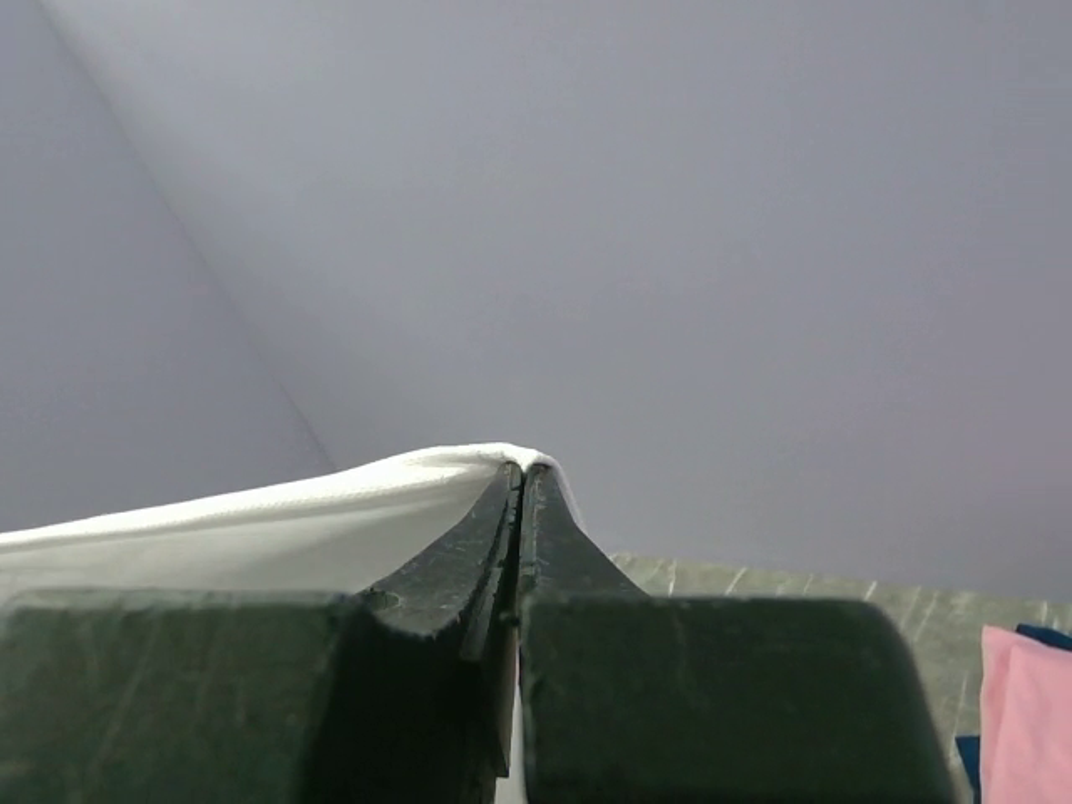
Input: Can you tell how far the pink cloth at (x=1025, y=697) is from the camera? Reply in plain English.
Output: About 55.3 cm from the camera.
